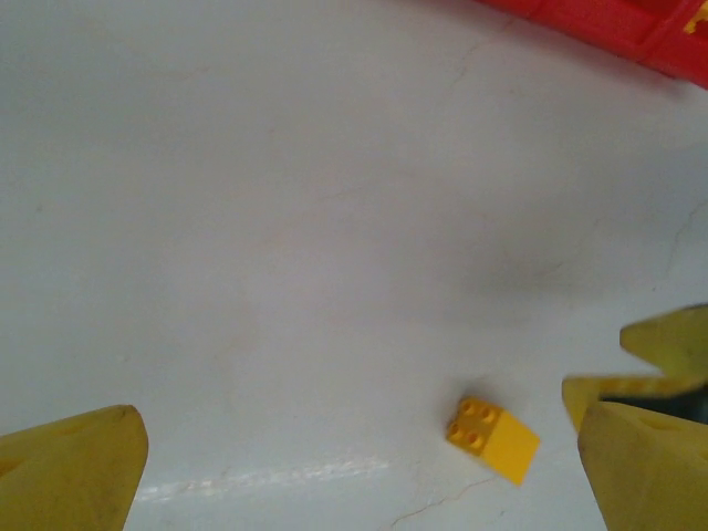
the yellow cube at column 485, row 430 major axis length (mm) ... 50
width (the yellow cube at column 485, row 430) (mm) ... 29
